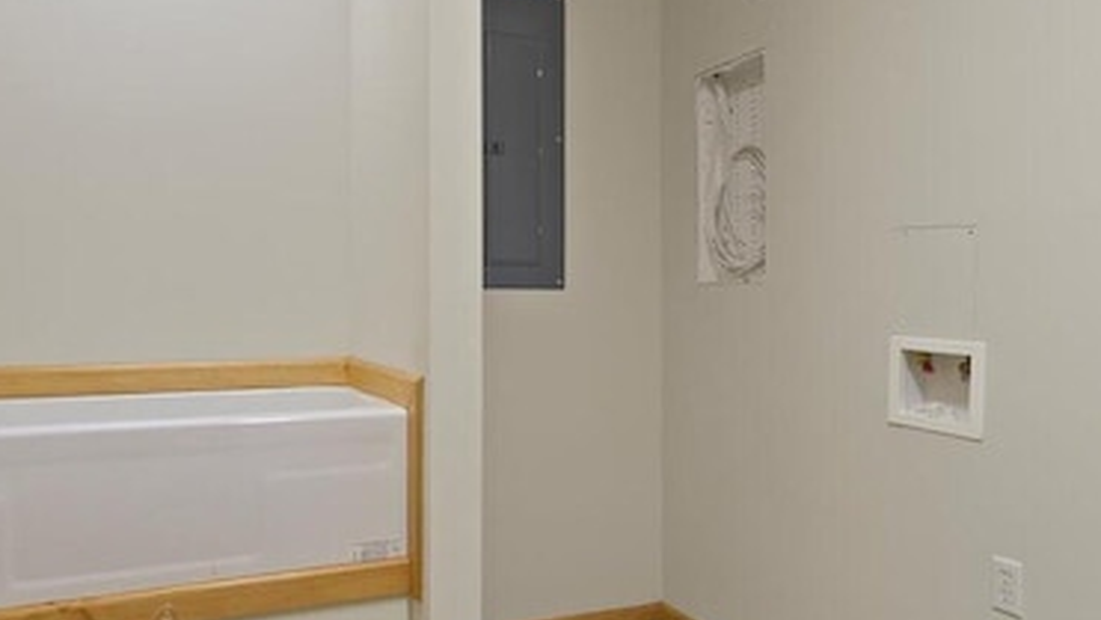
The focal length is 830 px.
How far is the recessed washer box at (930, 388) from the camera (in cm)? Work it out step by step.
Edge pixels: (936, 338), (936, 433)
Physical size ≈ 21.7 cm
Apparent size = 433 - 338 = 95 px
Depth = focal length × physical size / apparent size = 830 × 21.7 / 95 = 189.6 cm
